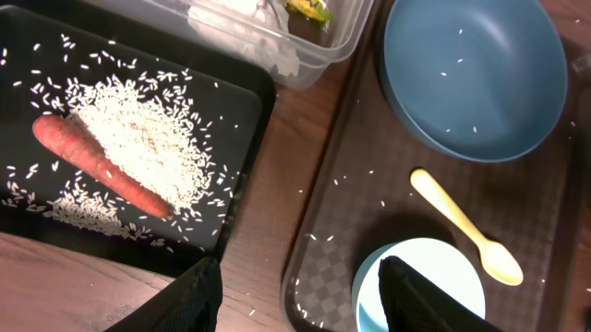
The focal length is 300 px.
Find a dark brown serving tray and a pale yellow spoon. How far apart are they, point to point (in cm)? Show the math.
Dark brown serving tray: pixel (520, 196), depth ≈ 33.4 cm
Pale yellow spoon: pixel (500, 263), depth ≈ 31.4 cm
Gap across the image ≈ 7.7 cm
Depth gap = 33.4 − 31.4 = 2.0 cm
Distance = √(gap across the image² + depth gap²) = √(7.7² + 2.0²) = 8.0 cm
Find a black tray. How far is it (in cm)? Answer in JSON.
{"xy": [231, 88], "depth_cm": 29.1}
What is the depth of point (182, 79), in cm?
28.3
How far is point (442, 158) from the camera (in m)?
0.322
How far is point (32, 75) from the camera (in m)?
0.263
